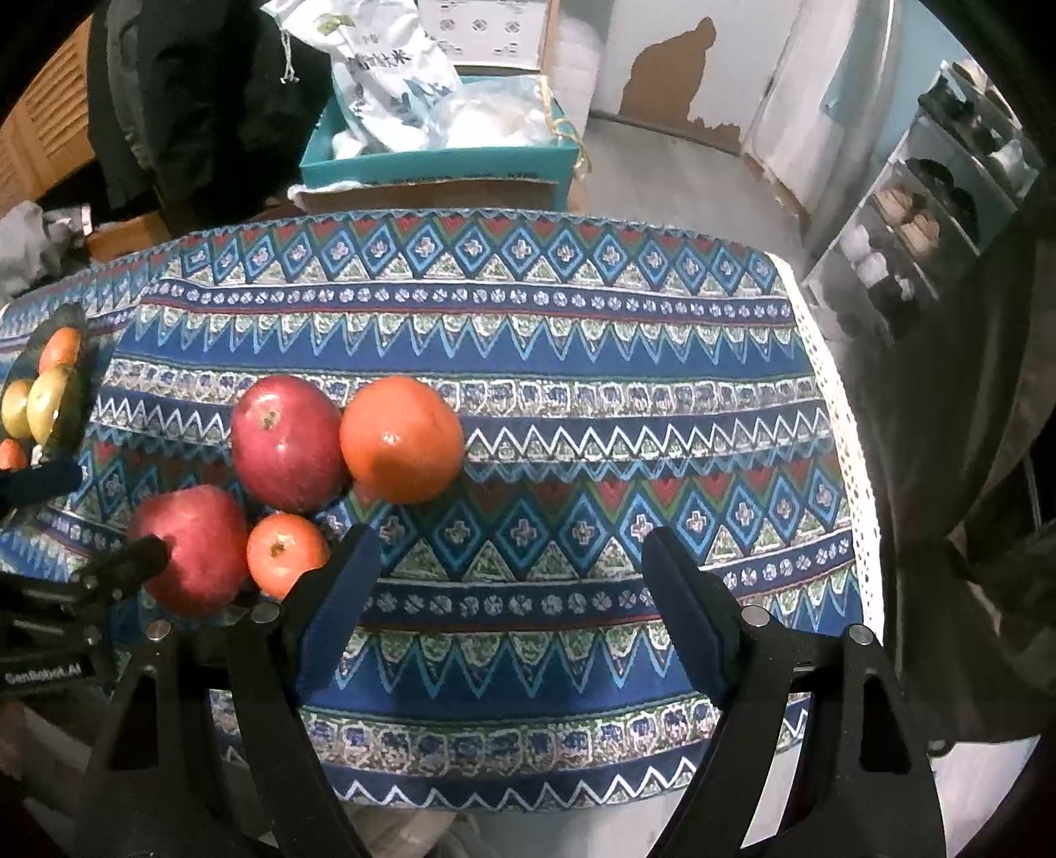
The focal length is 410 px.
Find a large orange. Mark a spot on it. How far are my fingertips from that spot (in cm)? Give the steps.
Where the fingertips would meet: at (514, 539), depth ≈ 12.9 cm
Large orange: at (401, 436), depth ≈ 18.0 cm
Forward = object depth − fingertip depth = 18.0 − 12.9 = 5.1 cm
Right of the fingertips ≈ -5.1 cm
Down from the fingertips ≈ -3.2 cm
Total distance = √(forward² + right² + down²) = √(5.1² + (-5.1)² + (-3.2)²) = 7.9 cm
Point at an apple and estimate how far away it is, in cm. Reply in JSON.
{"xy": [288, 460], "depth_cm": 17.4}
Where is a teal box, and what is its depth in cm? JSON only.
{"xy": [552, 162], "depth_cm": 43.0}
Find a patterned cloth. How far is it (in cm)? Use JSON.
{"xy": [632, 379], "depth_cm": 27.1}
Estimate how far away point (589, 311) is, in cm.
28.8
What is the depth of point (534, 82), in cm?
34.5
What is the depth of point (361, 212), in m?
0.289
